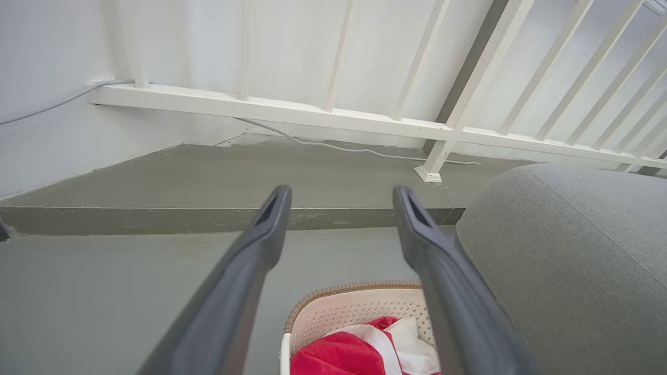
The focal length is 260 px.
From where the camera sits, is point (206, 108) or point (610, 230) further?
point (206, 108)

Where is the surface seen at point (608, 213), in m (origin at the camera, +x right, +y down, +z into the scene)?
(0.432, 0.054, 0.370)

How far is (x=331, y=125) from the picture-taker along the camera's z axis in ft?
2.028

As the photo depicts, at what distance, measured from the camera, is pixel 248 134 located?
2.665ft

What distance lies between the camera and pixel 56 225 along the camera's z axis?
459 mm

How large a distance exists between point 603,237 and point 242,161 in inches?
29.13

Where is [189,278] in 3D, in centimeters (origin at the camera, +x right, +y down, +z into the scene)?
(-27.3, 19.2, 47.8)

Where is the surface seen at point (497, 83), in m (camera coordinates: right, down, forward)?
(0.593, -0.343, 0.889)

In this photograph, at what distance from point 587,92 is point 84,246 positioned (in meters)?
1.505

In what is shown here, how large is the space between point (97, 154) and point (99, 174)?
0.136 ft

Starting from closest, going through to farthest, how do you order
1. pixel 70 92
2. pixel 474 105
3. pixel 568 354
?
pixel 568 354 → pixel 70 92 → pixel 474 105

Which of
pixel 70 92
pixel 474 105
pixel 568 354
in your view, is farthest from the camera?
pixel 474 105

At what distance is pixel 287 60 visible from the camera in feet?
2.469

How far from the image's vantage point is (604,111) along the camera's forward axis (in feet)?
2.835

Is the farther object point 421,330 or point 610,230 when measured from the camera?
point 421,330

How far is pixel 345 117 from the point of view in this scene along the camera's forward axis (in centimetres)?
61.4

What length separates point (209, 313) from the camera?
2.32 inches

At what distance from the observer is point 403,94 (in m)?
0.642

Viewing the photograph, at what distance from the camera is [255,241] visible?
0.258 ft

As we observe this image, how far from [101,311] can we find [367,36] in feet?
2.958

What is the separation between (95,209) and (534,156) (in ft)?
4.738

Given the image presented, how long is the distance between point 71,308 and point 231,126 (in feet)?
1.785

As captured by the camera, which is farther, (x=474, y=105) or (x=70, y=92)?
(x=474, y=105)
